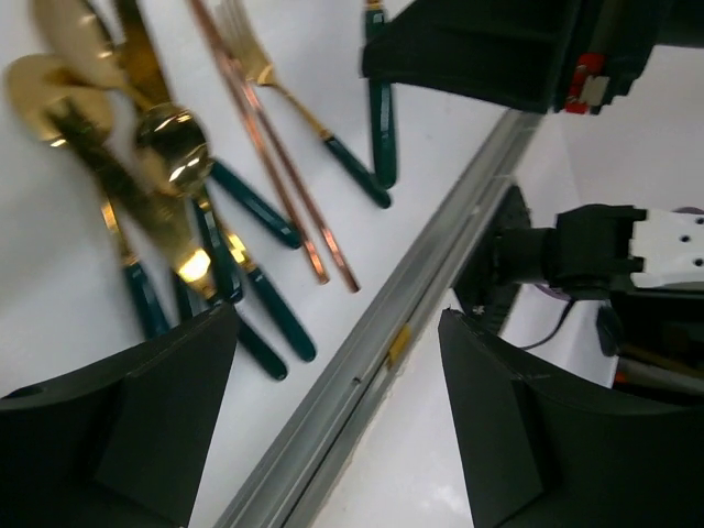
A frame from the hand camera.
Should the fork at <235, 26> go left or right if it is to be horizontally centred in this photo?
right
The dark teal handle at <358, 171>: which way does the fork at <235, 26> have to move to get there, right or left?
right
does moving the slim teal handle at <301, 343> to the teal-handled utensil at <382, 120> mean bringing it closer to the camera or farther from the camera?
closer
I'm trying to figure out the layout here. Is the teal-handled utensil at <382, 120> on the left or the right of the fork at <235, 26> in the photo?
right
